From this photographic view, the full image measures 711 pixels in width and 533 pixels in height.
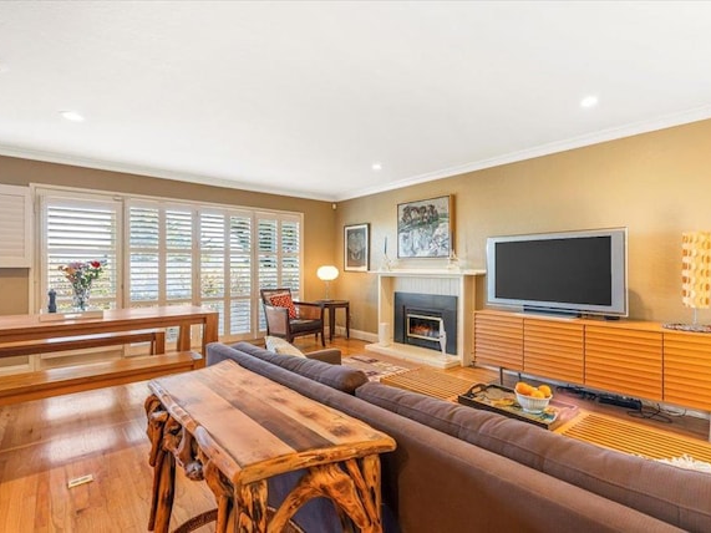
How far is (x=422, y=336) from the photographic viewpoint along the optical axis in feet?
16.9

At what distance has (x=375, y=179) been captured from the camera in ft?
17.9

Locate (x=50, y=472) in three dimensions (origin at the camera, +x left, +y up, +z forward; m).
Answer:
(1.80, -1.22, 2.15)

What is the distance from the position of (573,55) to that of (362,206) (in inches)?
165

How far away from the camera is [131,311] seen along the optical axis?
3.03m

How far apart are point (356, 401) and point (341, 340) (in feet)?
16.0

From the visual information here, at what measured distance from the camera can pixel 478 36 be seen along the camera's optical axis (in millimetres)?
2036

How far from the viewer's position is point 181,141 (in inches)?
146

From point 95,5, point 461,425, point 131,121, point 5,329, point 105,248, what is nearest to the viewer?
point 461,425

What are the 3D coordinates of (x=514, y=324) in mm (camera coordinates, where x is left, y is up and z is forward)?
(-1582, -576, 3692)

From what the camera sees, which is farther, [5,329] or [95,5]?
[5,329]

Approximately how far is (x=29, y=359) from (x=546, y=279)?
5.58m

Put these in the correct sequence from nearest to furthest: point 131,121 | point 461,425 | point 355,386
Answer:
point 461,425 → point 355,386 → point 131,121

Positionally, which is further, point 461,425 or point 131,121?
point 131,121

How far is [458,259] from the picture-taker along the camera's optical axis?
4.78 m

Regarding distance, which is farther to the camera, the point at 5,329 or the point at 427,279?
the point at 427,279

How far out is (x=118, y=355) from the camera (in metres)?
4.56

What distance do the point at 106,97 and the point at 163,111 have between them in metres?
0.39

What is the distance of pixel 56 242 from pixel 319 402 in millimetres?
4431

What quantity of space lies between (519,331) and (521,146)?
193cm

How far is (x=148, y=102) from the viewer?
2.81 m

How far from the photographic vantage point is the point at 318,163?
14.9 feet

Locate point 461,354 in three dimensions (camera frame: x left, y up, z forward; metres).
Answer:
(-1.28, -1.07, 4.50)
